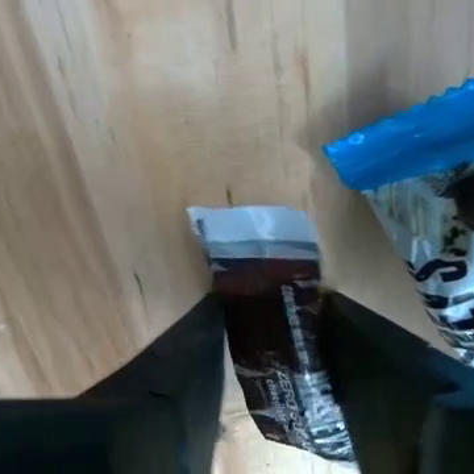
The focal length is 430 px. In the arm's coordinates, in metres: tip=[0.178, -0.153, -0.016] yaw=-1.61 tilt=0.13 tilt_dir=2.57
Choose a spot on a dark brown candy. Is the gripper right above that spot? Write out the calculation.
Dark brown candy: pixel (266, 296)
Where the gripper would land: (282, 309)
Error right in the image ≈ -0.004 m
Error up in the image ≈ 0.013 m
Image right, in the arm's axes = (cos(yaw), sin(yaw)) = (cos(-1.61), sin(-1.61)) = (-0.039, -0.999)
Image up, in the arm's axes = (-sin(yaw), cos(yaw)) = (0.999, -0.039)
Move = error right × image right + error up × image up = -0.004 × (-0.039, -0.999) + 0.013 × (0.999, -0.039) = (0.013, 0.003) m
Goal = tip + move = (0.178, -0.153) + (0.013, 0.003) = (0.191, -0.150) m
Length of the move = √(0.013² + 0.003²) = 0.013 m
Lined up (within 0.02 m)? 0.013 < 0.02, so yes
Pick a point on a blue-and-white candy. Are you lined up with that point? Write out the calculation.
Blue-and-white candy: pixel (470, 250)
Where the gripper would land: (282, 309)
Error right in the image ≈ 0.032 m
Error up in the image ≈ 0.030 m
Image right, in the arm's axes = (cos(yaw), sin(yaw)) = (cos(-1.61), sin(-1.61)) = (-0.039, -0.999)
Image up, in the arm's axes = (-sin(yaw), cos(yaw)) = (0.999, -0.039)
Move = error right × image right + error up × image up = 0.032 × (-0.039, -0.999) + 0.030 × (0.999, -0.039) = (0.029, -0.033) m
Goal = tip + move = (0.178, -0.153) + (0.029, -0.033) = (0.207, -0.186) m
Length of the move = √(0.029² + (-0.033)²) = 0.044 m
Lined up (within 0.02 m)? 0.044 ≥ 0.02, so no
